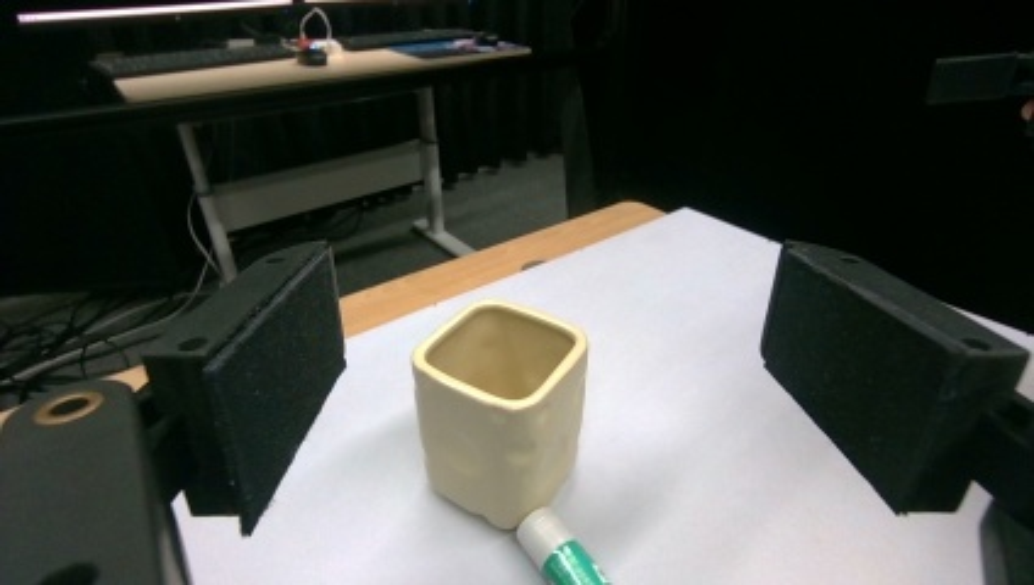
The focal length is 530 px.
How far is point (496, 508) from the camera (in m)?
0.303
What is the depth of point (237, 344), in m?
0.069
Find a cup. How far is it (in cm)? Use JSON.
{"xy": [501, 410], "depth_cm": 26.1}
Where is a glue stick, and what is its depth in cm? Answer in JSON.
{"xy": [562, 554], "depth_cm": 28.0}
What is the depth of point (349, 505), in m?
0.338
